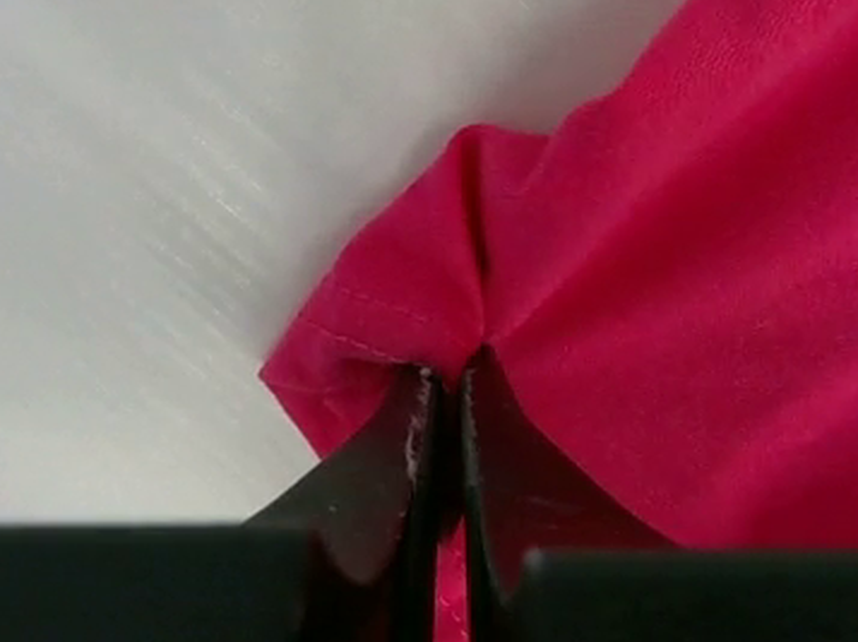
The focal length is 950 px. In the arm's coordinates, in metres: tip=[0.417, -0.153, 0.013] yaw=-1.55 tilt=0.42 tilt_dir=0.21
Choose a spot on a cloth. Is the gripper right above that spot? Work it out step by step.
Cloth: pixel (825, 217)
Spot straight below the gripper: (445, 362)
Gap right in the picture ≈ 0.055 m
Gap up in the picture ≈ 0.027 m
Picture right, in the arm's axes = (cos(yaw), sin(yaw)) = (cos(-1.55), sin(-1.55)) = (0.021, -1.000)
Picture up, in the arm's axes = (-sin(yaw), cos(yaw)) = (1.000, 0.021)
Move = gap right * picture right + gap up * picture up = 0.055 * (0.021, -1.000) + 0.027 * (1.000, 0.021) = (0.028, -0.054) m
New position = tip + move = (0.417, -0.153) + (0.028, -0.054) = (0.445, -0.207) m
Length of the move = sqrt(0.028^2 + (-0.054)^2) = 0.061 m
Lined up (within 0.02 m)? 0.061 >= 0.02, so no
